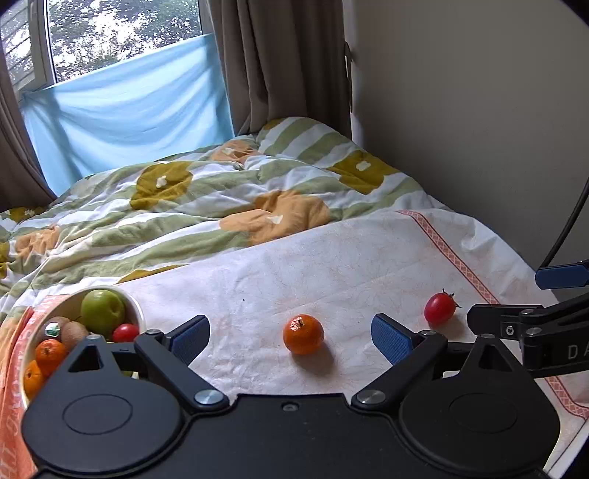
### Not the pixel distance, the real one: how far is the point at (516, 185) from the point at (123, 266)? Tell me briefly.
That's roughly 111.7 centimeters.

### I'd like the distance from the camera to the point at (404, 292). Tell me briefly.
Maybe 28.5 centimeters.

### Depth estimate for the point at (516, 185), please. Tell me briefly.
The depth is 56.5 centimeters.

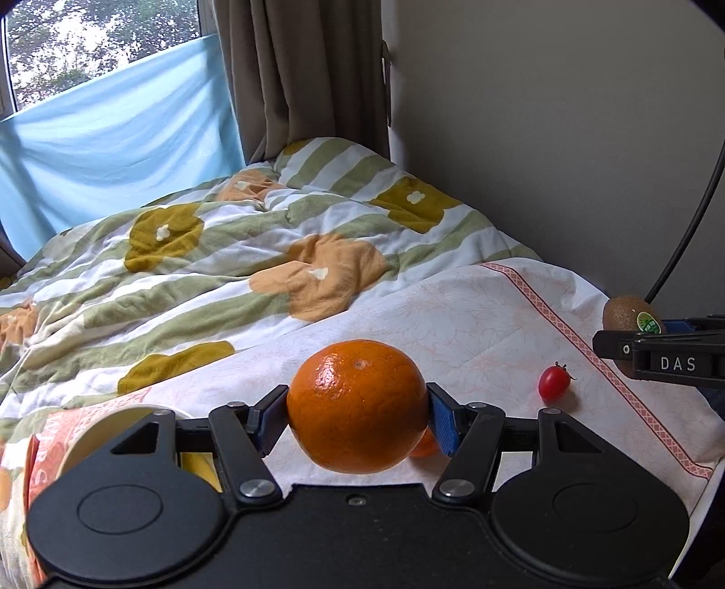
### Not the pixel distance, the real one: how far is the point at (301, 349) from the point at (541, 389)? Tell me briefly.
That's roughly 24.0 centimeters.

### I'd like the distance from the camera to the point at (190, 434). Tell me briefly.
Maybe 8.9 centimeters.

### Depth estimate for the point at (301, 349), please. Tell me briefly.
The depth is 34.0 centimeters.

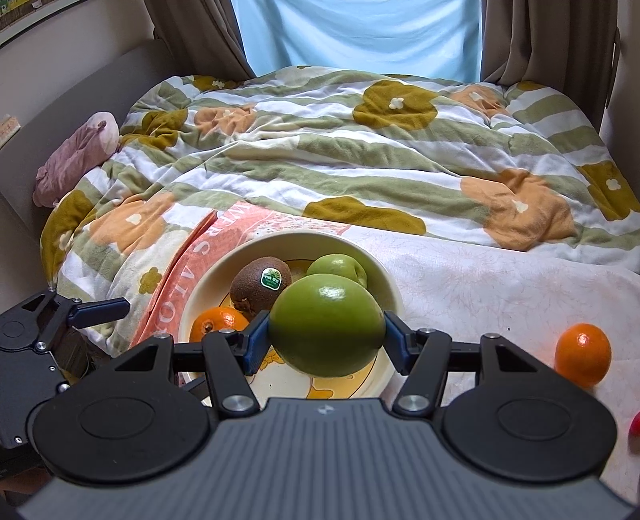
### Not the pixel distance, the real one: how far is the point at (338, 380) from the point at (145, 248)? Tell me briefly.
That's roughly 61.3 centimeters.

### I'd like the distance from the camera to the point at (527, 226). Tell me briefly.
Maybe 50.1 centimeters.

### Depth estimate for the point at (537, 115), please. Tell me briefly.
The depth is 73.0 centimeters.

